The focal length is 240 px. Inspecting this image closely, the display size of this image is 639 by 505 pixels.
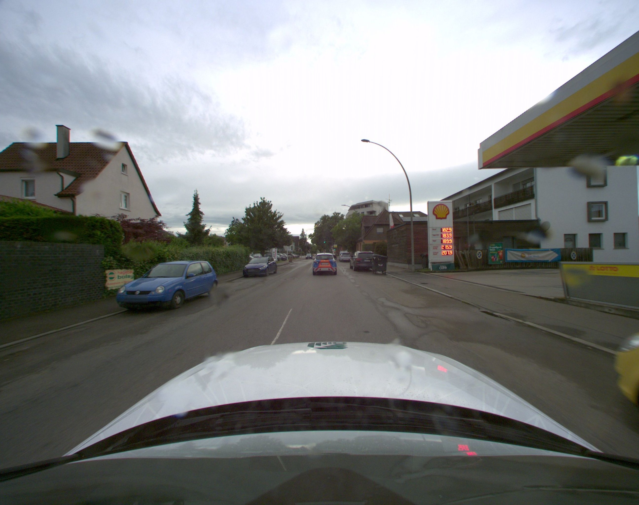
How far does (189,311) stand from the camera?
693cm

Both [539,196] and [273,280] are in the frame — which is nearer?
[273,280]

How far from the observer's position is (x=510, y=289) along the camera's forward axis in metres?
9.33

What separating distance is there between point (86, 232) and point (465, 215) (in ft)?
114

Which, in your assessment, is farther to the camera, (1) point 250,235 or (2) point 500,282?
(1) point 250,235

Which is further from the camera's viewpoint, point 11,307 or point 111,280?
point 111,280

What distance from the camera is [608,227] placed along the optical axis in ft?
65.2

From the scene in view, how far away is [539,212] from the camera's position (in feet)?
65.9

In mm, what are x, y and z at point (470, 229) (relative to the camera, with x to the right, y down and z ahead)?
(12275, -1783, 20015)

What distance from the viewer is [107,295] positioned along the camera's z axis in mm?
8847

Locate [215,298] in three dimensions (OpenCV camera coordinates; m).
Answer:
(-4.09, 1.76, 9.02)

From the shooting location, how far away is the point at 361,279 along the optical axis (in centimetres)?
1380

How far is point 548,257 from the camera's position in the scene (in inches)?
694

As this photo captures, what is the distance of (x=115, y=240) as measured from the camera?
365 inches

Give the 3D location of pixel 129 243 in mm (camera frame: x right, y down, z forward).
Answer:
(-8464, -310, 10384)

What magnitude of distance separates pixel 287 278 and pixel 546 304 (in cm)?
1240

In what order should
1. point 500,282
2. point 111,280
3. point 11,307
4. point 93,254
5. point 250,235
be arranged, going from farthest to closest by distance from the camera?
point 250,235 > point 500,282 > point 111,280 > point 93,254 > point 11,307

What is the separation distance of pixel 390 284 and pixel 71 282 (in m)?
12.1

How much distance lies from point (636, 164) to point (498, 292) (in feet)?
28.0

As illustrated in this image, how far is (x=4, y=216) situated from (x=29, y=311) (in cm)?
659

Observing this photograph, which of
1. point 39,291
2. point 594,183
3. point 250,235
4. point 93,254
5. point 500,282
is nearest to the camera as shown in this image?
point 39,291

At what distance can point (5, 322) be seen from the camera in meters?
5.70

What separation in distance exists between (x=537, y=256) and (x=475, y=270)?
16.5 feet
